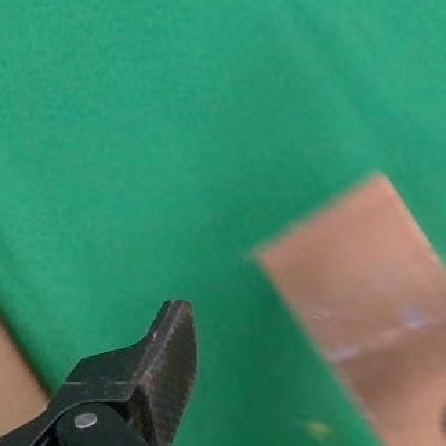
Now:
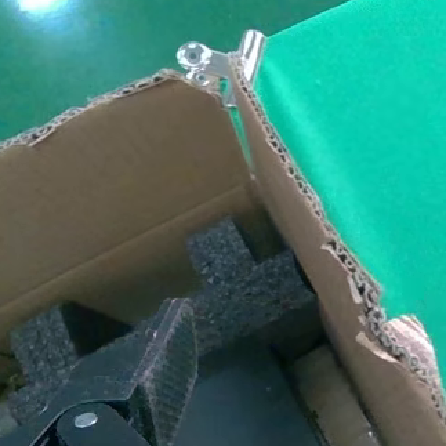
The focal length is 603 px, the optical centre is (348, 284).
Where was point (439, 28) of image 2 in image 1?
[143, 5]
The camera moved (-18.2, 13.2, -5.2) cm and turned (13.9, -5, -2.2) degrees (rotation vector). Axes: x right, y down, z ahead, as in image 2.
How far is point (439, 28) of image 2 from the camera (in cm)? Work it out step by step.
Same point in image 1: (143, 5)
Lens distortion: small
With the camera's turn undone = (143, 5) rotated by (-13.9, 5, 2.2) degrees = (220, 166)
Disparity in x = 220 - 439 = -219 px
Pixels from centre = 220 - 348 = -128 px
Depth = (focal length · move right - pixels from centre · move ahead) / disparity = (603 · (-18.2) - (-128) · (-5.2)) / (-219) = (-10974.6 - 665.6) / (-219) = -11640.2 / (-219) = 53.2 cm
